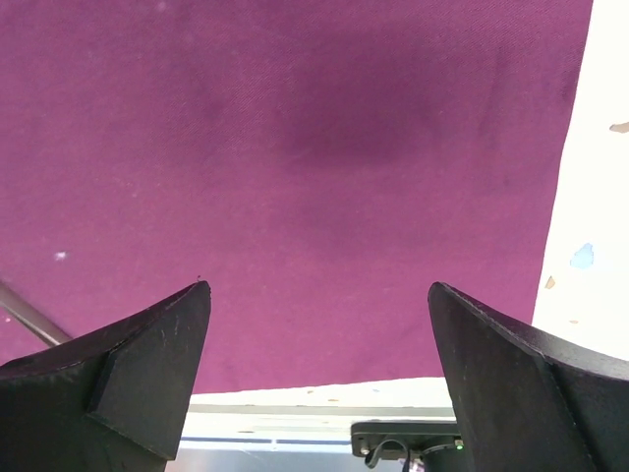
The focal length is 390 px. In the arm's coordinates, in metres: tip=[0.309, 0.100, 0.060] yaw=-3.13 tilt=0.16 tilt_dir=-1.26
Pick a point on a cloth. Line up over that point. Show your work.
Cloth: pixel (321, 157)
Spot straight below the gripper: (324, 210)
Error right in the picture: about -0.002 m
Error up in the picture: about 0.029 m
Picture right, in the arm's axes = (cos(yaw), sin(yaw)) = (cos(-3.13), sin(-3.13)) = (-1.000, -0.012)
Picture up, in the arm's axes = (-sin(yaw), cos(yaw)) = (0.012, -1.000)
Move = error right * picture right + error up * picture up = -0.002 * (-1.000, -0.012) + 0.029 * (0.012, -1.000) = (0.002, -0.029) m
Goal = tip + move = (0.309, 0.100) + (0.002, -0.029) = (0.311, 0.071) m
Distance to move = sqrt(0.002^2 + (-0.029)^2) = 0.029 m
Lined up before the move (within 0.02 m)? 0.029 >= 0.02, so no
